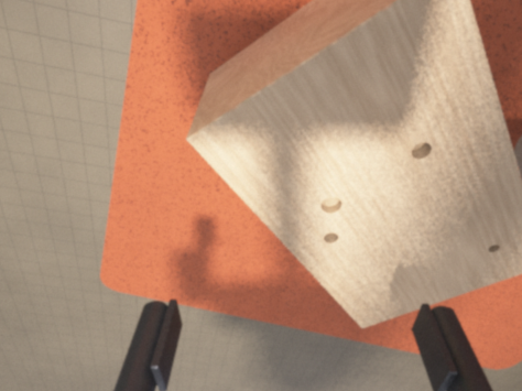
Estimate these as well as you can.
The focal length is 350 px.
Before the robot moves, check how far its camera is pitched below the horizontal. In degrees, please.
51°

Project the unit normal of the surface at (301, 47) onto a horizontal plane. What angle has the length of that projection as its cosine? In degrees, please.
0°

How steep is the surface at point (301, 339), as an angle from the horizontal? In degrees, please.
0°

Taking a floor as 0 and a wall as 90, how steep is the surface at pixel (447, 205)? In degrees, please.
0°

